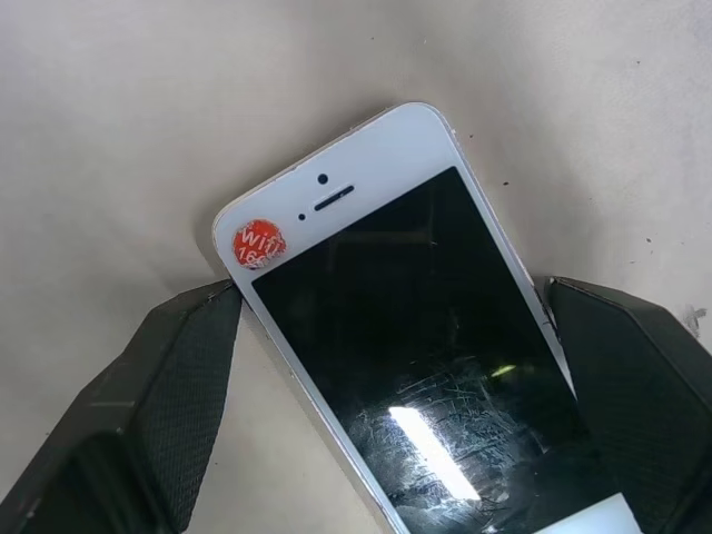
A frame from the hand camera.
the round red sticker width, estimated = 0.4in
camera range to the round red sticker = 3.7in
